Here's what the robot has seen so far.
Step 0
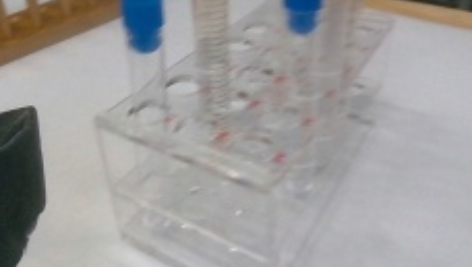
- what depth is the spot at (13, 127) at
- Along the camera's viewing axis, the spot at (13, 127) is 3.0in out.
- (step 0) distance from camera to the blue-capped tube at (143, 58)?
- The camera depth at the blue-capped tube at (143, 58) is 6.6in.
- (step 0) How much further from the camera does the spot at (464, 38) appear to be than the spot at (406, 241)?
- The spot at (464, 38) sits deeper in the scene than the spot at (406, 241), by 6.8in.
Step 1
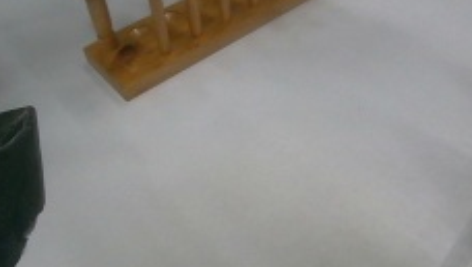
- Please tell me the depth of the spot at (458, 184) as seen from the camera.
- As far as I can tell, the spot at (458, 184) is 10.4in from the camera.
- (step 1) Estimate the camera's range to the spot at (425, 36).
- The range from the camera to the spot at (425, 36) is 14.0in.
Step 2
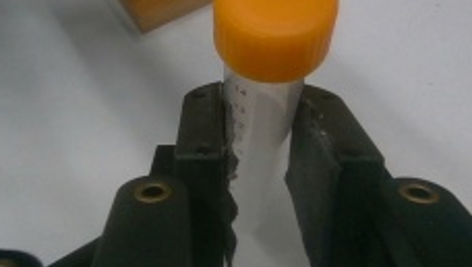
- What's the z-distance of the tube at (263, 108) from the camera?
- The tube at (263, 108) appears at a camera distance of 3.4in.
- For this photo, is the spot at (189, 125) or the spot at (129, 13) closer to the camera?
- From the camera's viewpoint, the closer of the spot at (189, 125) and the spot at (129, 13) is the spot at (189, 125).
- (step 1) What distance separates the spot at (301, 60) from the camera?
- The spot at (301, 60) has a depth from the camera of 13.6in.
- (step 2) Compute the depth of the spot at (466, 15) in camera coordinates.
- The spot at (466, 15) is at a depth of 10.8in.
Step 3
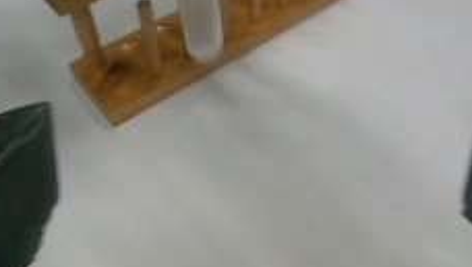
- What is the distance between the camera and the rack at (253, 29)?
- The range from the camera to the rack at (253, 29) is 13.5in.
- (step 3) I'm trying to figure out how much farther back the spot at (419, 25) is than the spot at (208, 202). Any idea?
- Measured from the camera, the spot at (419, 25) sits behind the spot at (208, 202) by 3.8in.
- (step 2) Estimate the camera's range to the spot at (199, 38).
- The camera's distance to the spot at (199, 38) comes out to 10.4in.
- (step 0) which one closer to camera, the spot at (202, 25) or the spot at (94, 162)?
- Between the spot at (202, 25) and the spot at (94, 162), the one closer to the camera is the spot at (202, 25).
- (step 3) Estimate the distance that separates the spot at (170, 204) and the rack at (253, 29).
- The direct distance between the spot at (170, 204) and the rack at (253, 29) works out to 6.0in.
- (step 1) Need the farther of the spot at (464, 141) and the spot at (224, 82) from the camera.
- Looking at the spot at (464, 141) and the spot at (224, 82), the one further back is the spot at (224, 82).
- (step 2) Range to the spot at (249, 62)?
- The z-distance from the camera to the spot at (249, 62) is 2.5in.
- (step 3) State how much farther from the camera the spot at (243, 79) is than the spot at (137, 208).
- The distance from the camera to the spot at (243, 79) exceeds that to the spot at (137, 208) by 2.6in.
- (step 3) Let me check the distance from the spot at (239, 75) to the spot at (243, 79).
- Taking depth into account, the spot at (239, 75) and the spot at (243, 79) are 0.2in apart.
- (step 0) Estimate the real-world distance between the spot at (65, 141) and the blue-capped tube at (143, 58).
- The actual distance between the spot at (65, 141) and the blue-capped tube at (143, 58) is close to 5.6in.
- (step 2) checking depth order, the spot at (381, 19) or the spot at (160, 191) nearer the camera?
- Of the spot at (381, 19) and the spot at (160, 191), the lower depth value goes to the spot at (160, 191).
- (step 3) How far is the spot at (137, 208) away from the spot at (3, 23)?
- In the real scene, the spot at (137, 208) and the spot at (3, 23) are separated by 9.5in, point to point.
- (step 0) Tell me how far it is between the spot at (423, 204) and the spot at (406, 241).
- Taking depth into account, the spot at (423, 204) and the spot at (406, 241) are 1.1in apart.
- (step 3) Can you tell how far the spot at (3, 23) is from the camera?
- The distance from the camera to the spot at (3, 23) is 15.3in.
